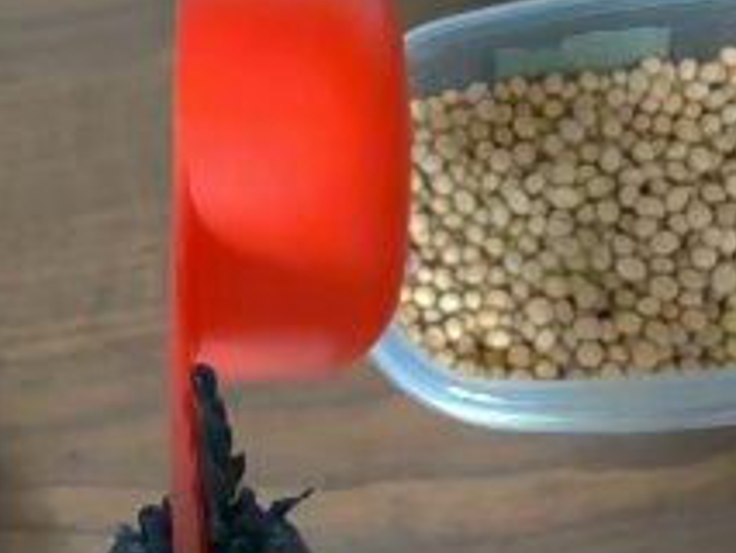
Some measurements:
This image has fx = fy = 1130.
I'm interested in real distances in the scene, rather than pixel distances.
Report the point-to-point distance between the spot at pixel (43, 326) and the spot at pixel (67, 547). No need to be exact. Measured point to point, the spot at pixel (43, 326) and the spot at pixel (67, 547) are 8 centimeters apart.
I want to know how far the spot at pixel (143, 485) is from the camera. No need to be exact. The spot at pixel (143, 485) has a depth from the camera of 36 centimeters.
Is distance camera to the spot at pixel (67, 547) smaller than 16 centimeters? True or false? false
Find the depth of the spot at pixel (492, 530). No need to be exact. The spot at pixel (492, 530) lies at roughly 35 centimeters from the camera.
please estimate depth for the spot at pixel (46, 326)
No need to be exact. From where the picture was taken, the spot at pixel (46, 326) is about 38 centimeters away.
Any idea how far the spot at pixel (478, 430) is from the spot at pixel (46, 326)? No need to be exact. The Euclidean distance from the spot at pixel (478, 430) to the spot at pixel (46, 326) measures 15 centimeters.
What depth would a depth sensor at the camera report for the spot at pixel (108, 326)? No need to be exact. The spot at pixel (108, 326) lies at roughly 38 centimeters from the camera.
